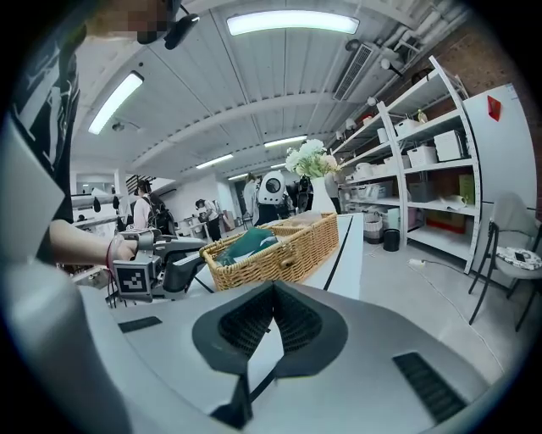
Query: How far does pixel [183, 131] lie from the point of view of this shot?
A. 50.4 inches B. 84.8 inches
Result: B
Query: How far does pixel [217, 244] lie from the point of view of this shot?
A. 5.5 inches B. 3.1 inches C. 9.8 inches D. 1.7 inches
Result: C
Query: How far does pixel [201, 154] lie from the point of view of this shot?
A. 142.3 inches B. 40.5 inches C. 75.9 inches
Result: A
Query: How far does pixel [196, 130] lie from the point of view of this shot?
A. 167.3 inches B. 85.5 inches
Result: B
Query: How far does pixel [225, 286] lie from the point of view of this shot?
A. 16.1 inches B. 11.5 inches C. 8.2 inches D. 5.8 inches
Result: D
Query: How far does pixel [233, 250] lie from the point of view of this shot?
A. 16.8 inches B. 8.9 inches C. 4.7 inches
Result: B
